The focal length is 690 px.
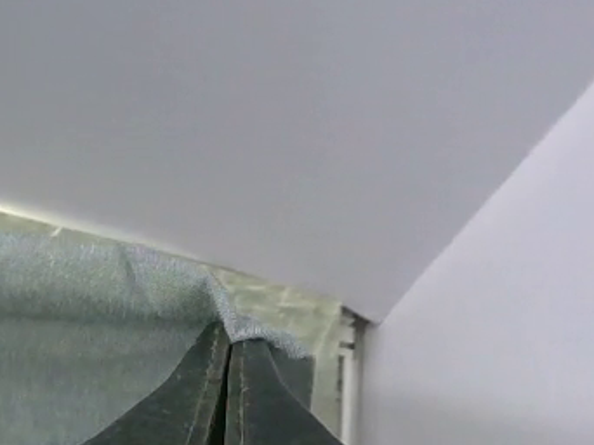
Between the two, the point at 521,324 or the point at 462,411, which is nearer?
the point at 521,324

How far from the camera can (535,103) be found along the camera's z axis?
0.545 metres

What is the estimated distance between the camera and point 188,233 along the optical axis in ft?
2.380

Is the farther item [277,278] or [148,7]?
[277,278]

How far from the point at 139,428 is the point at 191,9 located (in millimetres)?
469

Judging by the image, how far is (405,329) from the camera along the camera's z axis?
2.346ft

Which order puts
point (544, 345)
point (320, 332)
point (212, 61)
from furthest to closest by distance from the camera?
point (320, 332)
point (212, 61)
point (544, 345)

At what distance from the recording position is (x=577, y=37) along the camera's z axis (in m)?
0.498

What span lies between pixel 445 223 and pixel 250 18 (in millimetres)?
279

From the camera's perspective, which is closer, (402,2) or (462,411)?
(402,2)

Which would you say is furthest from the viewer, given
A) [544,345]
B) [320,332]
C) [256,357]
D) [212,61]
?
[320,332]

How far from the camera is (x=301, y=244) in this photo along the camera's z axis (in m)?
0.718

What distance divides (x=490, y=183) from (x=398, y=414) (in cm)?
24.1

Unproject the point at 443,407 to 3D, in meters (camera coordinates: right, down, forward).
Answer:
(0.127, 0.161, 0.593)

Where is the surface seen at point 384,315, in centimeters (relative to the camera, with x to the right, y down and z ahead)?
(10.0, 10.8, 79.1)

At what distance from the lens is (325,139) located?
1.970 ft

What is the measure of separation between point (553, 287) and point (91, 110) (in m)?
0.407

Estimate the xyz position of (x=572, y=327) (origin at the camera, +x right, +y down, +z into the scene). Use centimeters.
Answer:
(18.2, 7.0, 46.1)

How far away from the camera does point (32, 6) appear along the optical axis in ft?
1.717

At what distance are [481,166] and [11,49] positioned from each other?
410 mm

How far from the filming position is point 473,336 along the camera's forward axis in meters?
0.581

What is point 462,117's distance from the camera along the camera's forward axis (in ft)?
1.854

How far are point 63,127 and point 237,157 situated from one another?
0.162 meters
